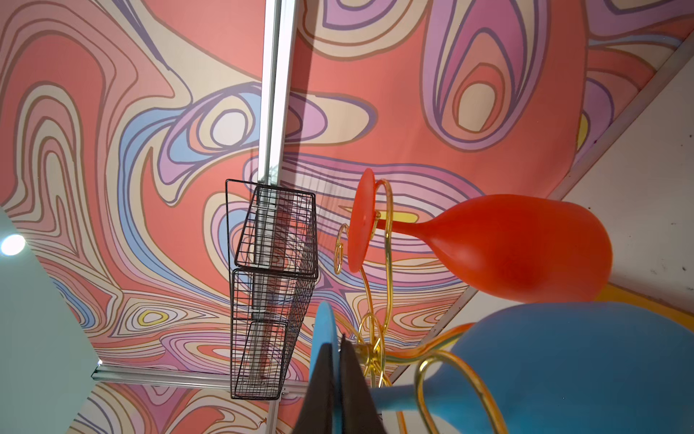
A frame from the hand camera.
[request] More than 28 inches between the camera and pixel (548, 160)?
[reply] No
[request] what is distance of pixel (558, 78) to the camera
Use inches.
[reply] 12.3
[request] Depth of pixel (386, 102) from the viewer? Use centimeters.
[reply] 33.7
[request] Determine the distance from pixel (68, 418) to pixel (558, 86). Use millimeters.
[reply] 1327
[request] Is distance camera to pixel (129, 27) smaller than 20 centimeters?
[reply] No
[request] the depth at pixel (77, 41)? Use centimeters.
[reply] 29.9
